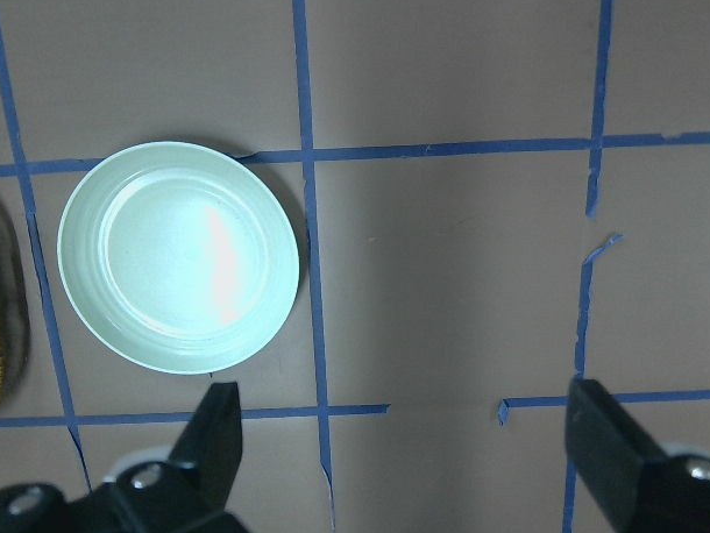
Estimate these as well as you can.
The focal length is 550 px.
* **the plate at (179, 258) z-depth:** 46.6 cm.
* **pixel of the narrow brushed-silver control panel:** No narrow brushed-silver control panel in view.
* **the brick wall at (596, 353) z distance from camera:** Can't see any brick wall.
